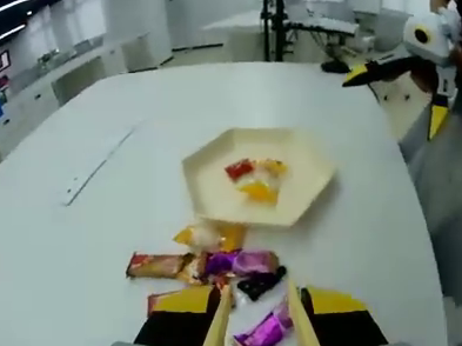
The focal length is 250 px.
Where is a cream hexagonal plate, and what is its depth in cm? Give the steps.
Location: (216, 200)
Edge pixels: (185, 177), (332, 177)
Size in the image = 332 - 185 = 147 px
True size ≈ 21.1 cm
Distance from the camera = focal length · true size / size in the image = 250 · 21.1 / 147 = 35.9 cm
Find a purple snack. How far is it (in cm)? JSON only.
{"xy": [255, 344], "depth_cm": 18.7}
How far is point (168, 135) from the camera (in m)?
0.49
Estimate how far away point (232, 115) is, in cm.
52.9
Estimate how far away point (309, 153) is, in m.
0.38
